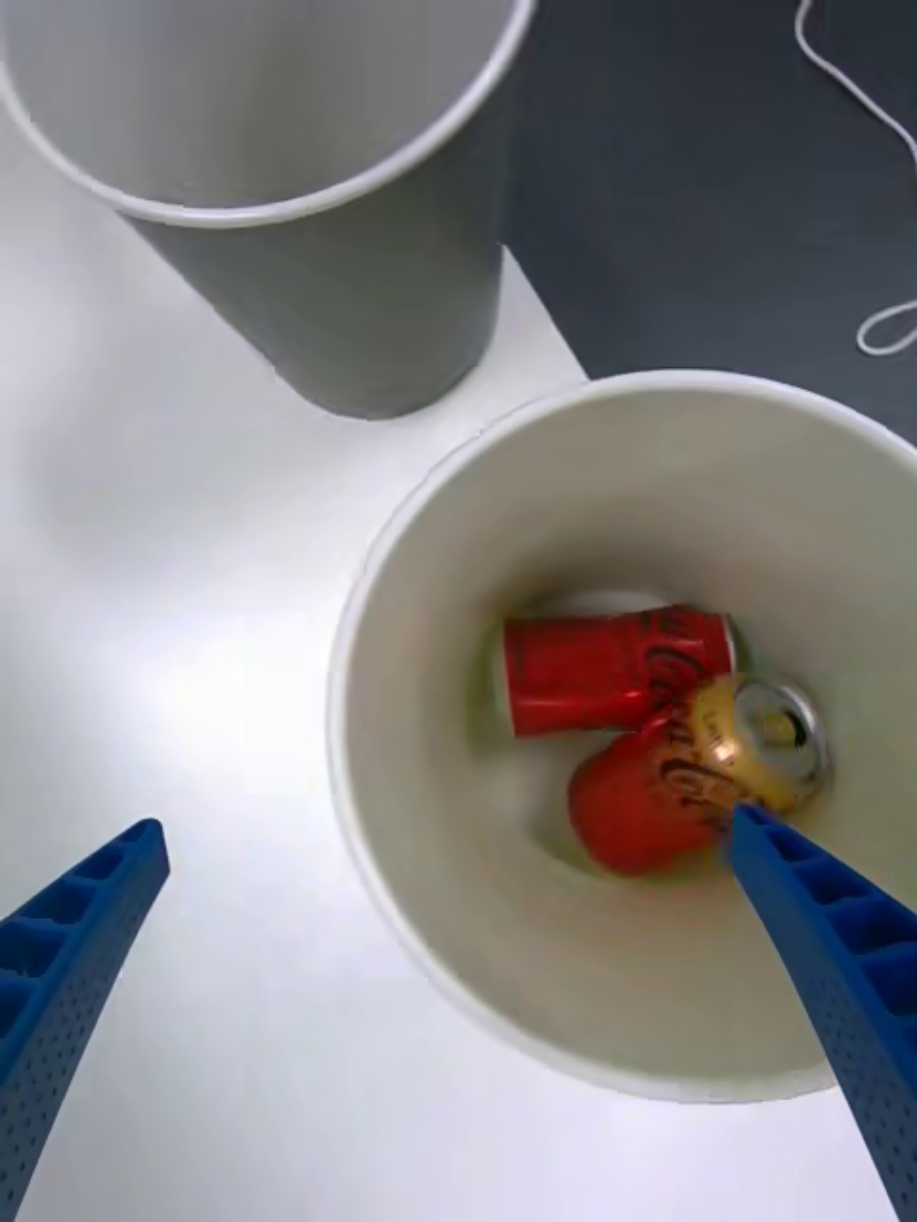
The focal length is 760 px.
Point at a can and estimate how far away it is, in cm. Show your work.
Pixel: (587, 673)
Endpoints: (609, 618), (620, 728)
Size in the image = sqrt((620 - 609)^2 + (728 - 618)^2) = 111 px
Actual size: about 5.6 cm
Distance from the camera = focal length * actual size / size in the image = 760 * 5.6 / 111 = 38.3 cm
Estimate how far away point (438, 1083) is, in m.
0.432
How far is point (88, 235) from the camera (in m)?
0.573
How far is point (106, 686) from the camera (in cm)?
49.8
